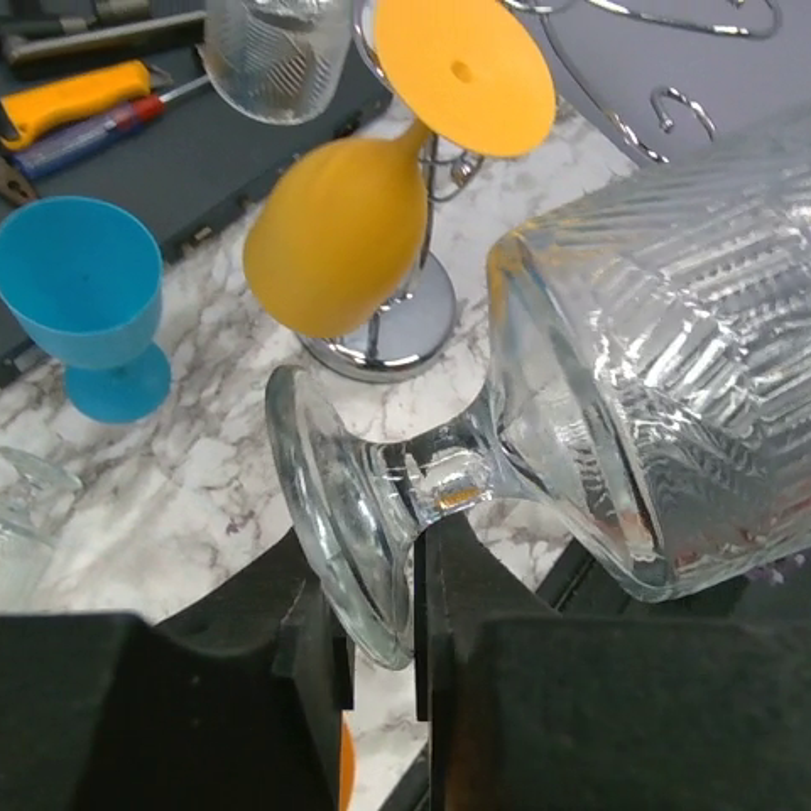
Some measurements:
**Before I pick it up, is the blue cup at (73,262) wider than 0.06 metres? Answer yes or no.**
Yes

